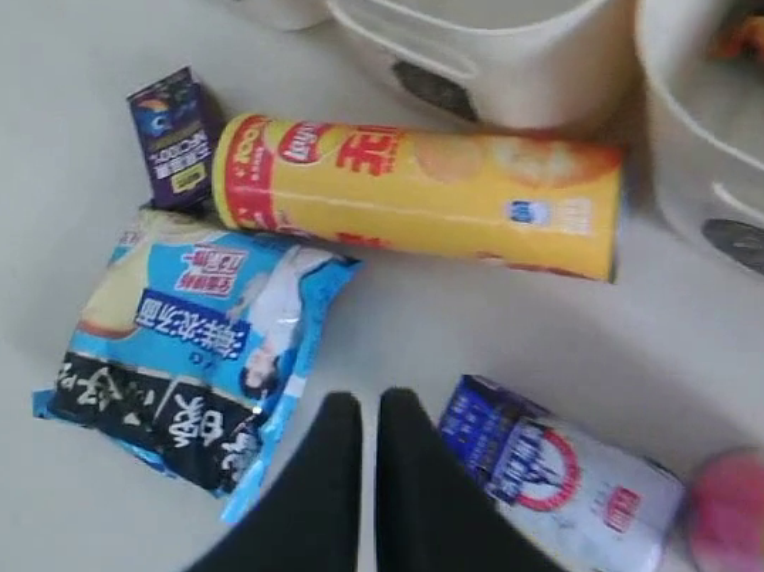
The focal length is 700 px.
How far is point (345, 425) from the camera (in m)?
0.102
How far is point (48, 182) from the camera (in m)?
0.503
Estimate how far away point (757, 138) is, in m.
0.356
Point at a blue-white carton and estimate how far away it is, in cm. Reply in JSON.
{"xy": [564, 474], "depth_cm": 29.8}
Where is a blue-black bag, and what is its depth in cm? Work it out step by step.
Position in the image: (189, 348)
Opposite edges: (139, 459), (261, 236)
Span in the image = sqrt((261 - 139)^2 + (459 - 236)^2) = 254 px
Actual span ≈ 13.5 cm
Distance from the camera = focal length * actual span / span in the image = 700 * 13.5 / 254 = 37.2 cm
